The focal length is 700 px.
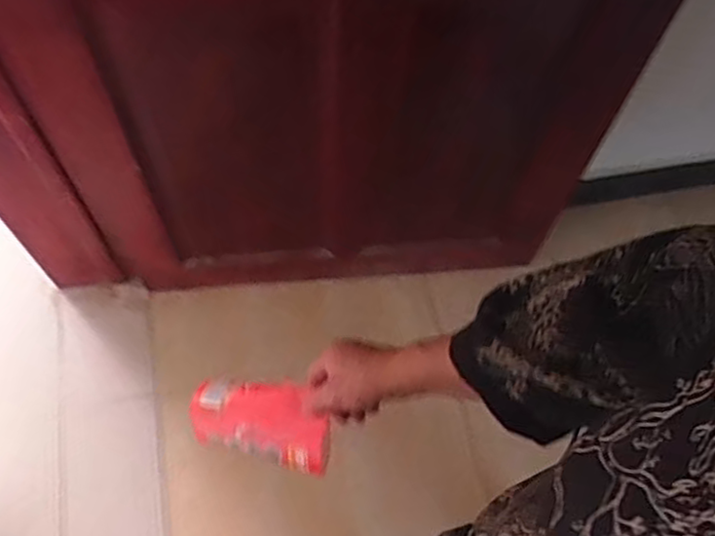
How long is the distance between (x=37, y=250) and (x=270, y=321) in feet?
1.553

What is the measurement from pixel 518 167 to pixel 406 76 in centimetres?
44.3

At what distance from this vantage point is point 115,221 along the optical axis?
4.062 ft

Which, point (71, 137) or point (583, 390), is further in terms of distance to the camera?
point (71, 137)

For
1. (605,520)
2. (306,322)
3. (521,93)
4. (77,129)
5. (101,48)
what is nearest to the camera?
(605,520)

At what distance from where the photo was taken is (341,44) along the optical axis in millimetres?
1126

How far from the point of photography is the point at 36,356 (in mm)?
1409

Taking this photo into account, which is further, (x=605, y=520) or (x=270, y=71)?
(x=270, y=71)

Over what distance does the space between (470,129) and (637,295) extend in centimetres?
104.2

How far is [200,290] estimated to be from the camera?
1.457 meters

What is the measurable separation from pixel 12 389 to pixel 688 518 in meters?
1.400

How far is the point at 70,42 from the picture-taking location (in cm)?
82.7

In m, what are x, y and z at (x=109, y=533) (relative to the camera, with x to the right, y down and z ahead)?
(-0.481, 0.515, 1.357)

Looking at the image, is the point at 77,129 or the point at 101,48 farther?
the point at 77,129

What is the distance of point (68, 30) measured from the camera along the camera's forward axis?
806mm

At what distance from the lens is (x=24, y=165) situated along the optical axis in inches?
42.54

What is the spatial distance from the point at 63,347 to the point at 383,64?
0.839 metres

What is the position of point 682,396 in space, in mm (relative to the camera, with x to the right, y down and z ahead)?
(138, 54, 296)

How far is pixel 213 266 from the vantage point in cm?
140.3

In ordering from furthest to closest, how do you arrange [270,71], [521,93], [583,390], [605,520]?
[521,93]
[270,71]
[583,390]
[605,520]

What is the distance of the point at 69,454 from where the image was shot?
1.371m

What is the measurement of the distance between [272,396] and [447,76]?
78.2 centimetres

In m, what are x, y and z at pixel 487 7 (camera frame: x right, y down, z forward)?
(0.195, -0.390, 1.046)
